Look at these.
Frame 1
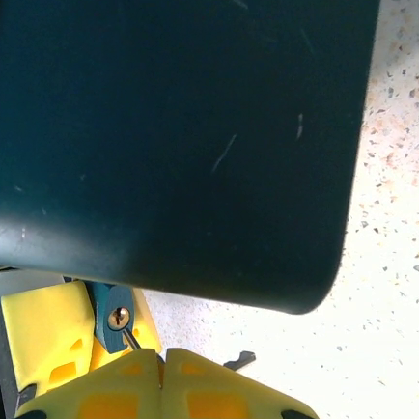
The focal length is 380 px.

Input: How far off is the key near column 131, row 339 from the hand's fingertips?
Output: 0.040 m
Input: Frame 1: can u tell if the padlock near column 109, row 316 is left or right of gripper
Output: left
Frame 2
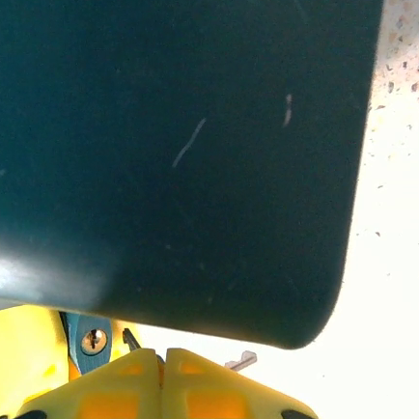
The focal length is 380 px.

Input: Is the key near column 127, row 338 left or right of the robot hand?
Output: left
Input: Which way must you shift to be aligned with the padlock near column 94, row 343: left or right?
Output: left
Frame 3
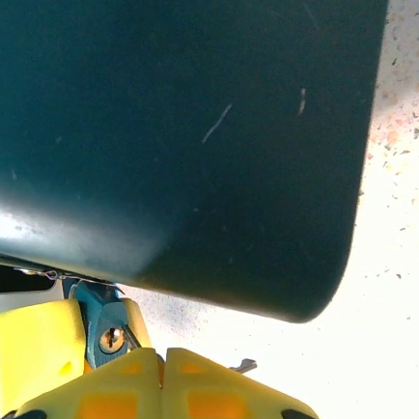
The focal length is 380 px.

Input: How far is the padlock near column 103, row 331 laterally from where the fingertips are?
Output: left 0.018 m
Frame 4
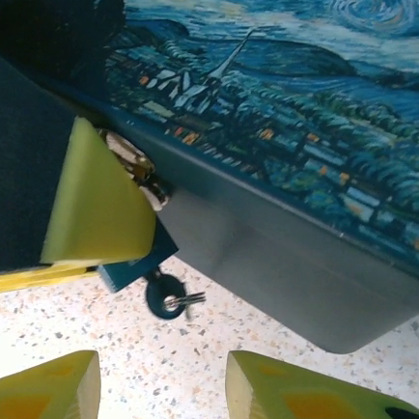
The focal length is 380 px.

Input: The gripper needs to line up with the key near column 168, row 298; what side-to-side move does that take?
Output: right 0.002 m
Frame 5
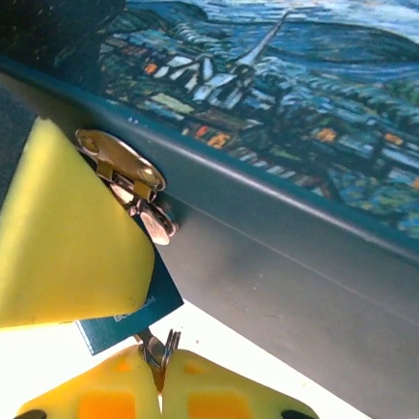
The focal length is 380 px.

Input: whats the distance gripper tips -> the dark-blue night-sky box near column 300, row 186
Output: 0.057 m
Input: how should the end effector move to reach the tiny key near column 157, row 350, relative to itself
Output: left 0.001 m / up 0.008 m / back 0.002 m
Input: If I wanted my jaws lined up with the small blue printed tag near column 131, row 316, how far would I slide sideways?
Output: left 0.007 m
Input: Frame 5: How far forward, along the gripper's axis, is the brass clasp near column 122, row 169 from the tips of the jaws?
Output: 0.012 m
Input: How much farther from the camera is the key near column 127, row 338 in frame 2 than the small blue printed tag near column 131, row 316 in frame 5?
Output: 0.046 m
